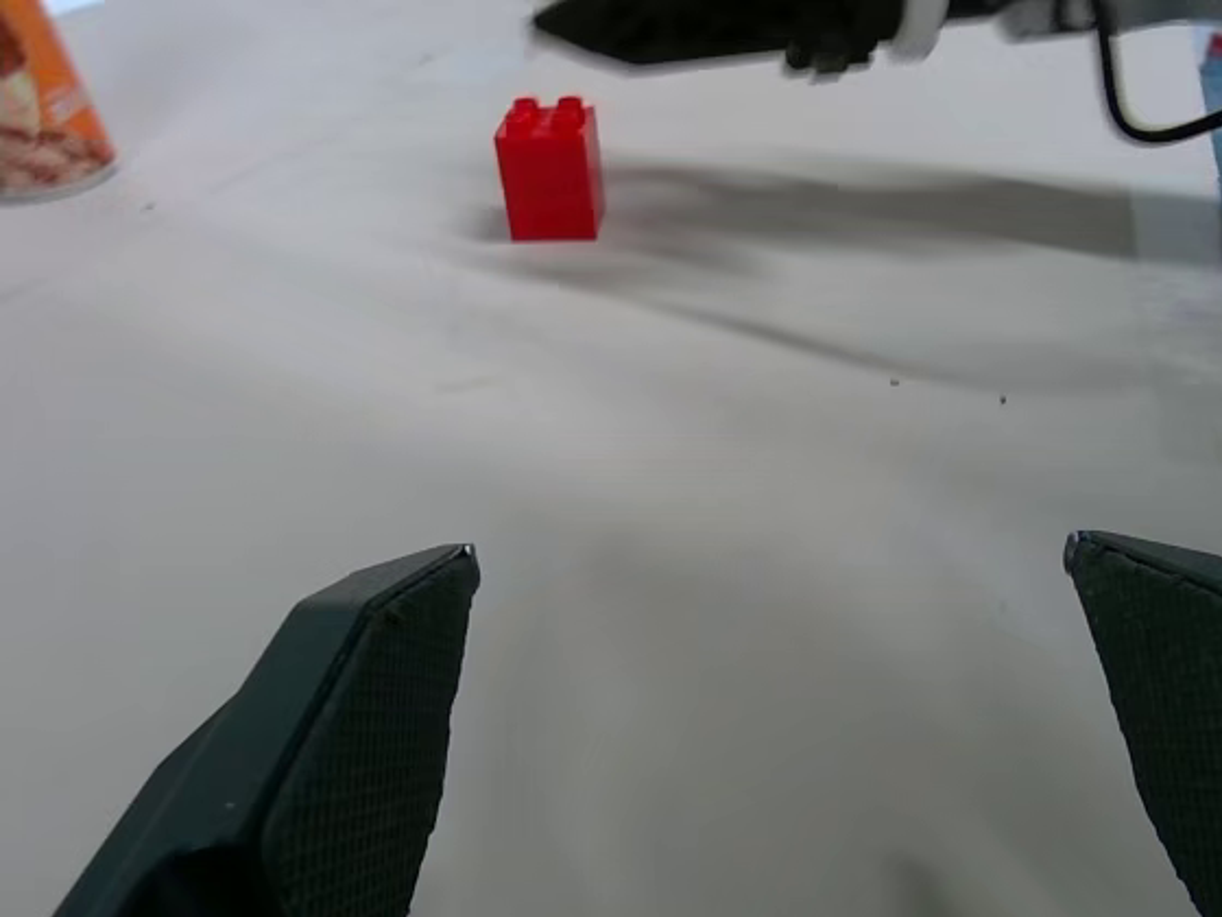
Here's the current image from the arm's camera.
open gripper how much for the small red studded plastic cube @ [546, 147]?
1.3 in
